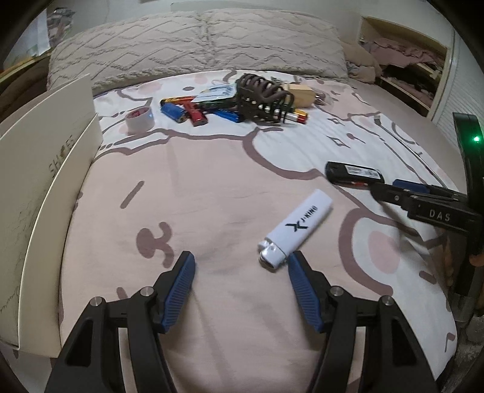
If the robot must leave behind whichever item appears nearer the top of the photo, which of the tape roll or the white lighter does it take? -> the white lighter
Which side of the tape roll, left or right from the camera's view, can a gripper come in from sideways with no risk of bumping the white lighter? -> left
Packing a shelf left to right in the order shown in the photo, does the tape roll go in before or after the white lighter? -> before
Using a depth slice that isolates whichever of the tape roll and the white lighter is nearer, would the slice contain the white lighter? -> yes
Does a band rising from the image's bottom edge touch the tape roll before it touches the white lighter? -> no
